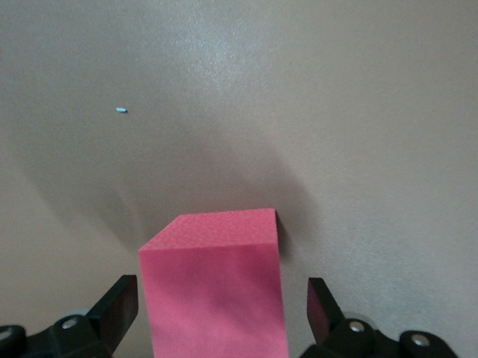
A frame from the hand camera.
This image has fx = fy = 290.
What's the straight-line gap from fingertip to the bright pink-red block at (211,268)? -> Approximately 5.5 cm.
